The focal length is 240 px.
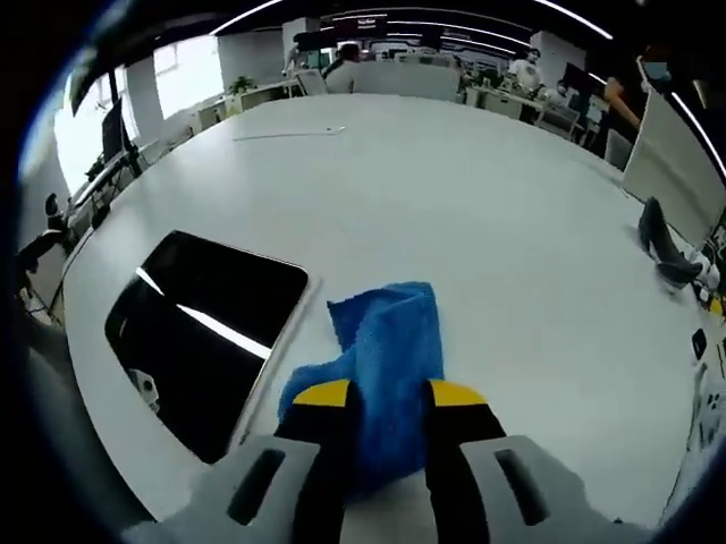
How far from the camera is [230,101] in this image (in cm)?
258.4

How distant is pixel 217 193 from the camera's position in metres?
0.265

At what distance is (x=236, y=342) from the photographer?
131 millimetres

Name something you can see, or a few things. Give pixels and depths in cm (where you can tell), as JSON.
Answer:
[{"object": "mirror", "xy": [199, 329]}, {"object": "white table", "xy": [477, 193], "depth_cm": 25.3}, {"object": "thin pale strip", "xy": [289, 134], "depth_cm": 41.1}, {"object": "blue cloth", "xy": [380, 351], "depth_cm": 9.7}]

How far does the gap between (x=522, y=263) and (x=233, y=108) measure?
4.448m

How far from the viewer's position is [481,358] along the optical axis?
133 millimetres

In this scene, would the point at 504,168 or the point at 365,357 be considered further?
the point at 504,168

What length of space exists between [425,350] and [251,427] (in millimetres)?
107

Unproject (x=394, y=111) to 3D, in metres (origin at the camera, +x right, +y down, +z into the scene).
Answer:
(0.048, -0.436, 0.523)

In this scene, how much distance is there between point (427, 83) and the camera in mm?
733

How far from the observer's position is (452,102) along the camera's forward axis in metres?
0.746

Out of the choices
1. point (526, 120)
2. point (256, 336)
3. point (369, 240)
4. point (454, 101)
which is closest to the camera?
point (256, 336)

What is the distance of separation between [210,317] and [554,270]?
294mm

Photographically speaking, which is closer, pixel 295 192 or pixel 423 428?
pixel 423 428

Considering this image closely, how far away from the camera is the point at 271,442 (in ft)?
0.179

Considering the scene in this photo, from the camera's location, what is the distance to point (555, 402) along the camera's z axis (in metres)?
0.109

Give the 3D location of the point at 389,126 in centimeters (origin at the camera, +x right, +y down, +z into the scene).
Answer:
(2.8, -30.7, 42.0)

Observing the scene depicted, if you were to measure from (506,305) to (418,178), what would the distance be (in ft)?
0.602
